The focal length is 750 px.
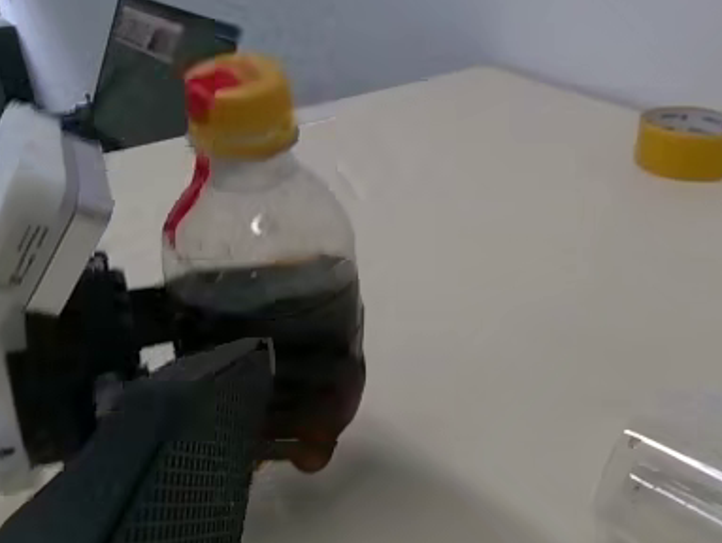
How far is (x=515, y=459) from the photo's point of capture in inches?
12.74

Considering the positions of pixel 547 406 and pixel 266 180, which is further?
pixel 547 406

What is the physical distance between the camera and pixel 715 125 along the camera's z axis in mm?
590

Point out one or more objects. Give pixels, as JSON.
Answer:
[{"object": "drink", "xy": [270, 330]}]

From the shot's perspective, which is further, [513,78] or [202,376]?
[513,78]

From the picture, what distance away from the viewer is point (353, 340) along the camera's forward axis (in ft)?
0.88

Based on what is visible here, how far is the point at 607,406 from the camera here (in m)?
0.35

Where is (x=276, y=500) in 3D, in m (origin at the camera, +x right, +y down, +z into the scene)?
(-0.034, 0.095, 0.313)

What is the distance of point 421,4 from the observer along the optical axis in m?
0.90

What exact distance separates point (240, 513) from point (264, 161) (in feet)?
0.49

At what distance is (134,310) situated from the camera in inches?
9.71

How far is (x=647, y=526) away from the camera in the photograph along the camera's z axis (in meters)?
0.29

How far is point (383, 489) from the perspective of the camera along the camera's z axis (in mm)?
315

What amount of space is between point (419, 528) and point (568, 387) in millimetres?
115

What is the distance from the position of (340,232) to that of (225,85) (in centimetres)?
6.1

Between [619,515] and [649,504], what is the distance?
1.5cm

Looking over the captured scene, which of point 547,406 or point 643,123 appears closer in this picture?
point 547,406

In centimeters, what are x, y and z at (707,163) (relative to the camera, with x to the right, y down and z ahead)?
(27.9, -8.8, 57.4)
